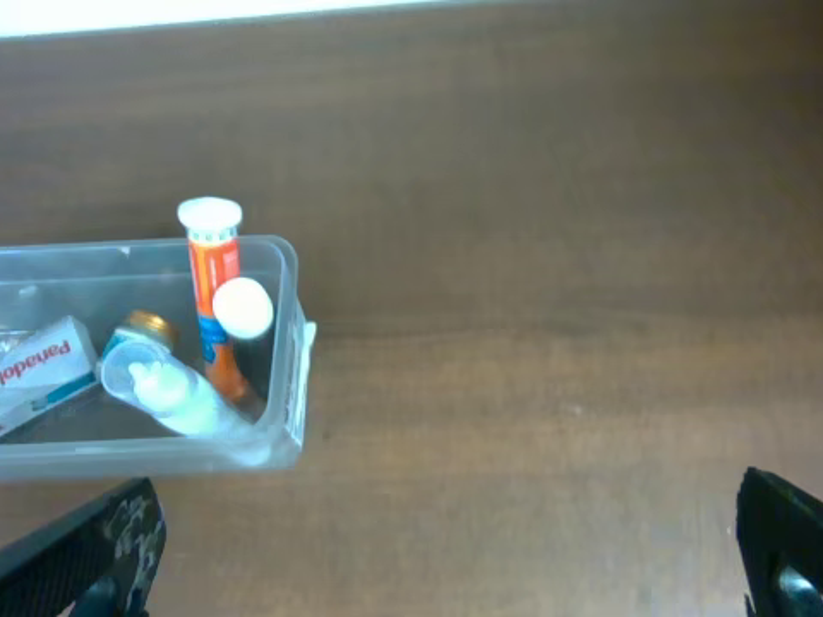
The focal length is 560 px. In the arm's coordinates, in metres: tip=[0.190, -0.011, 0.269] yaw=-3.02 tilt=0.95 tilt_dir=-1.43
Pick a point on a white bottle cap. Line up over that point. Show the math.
White bottle cap: pixel (244, 309)
Where the gripper would land: (438, 591)
Offset right in the image: about -0.107 m
Offset up in the image: about 0.134 m
Image right, in the arm's axes = (cos(yaw), sin(yaw)) = (cos(-3.02), sin(-3.02)) = (-0.993, -0.121)
Image up, in the arm's axes = (-sin(yaw), cos(yaw)) = (0.121, -0.993)
Move = offset right * image right + offset up * image up = -0.107 * (-0.993, -0.121) + 0.134 * (0.121, -0.993) = (0.122, -0.120) m
Goal = tip + move = (0.190, -0.011) + (0.122, -0.120) = (0.312, -0.131) m
Length of the move = sqrt(0.122^2 + (-0.120)^2) = 0.171 m
Lined up already (within 0.02 m)? 0.171 >= 0.02, so no
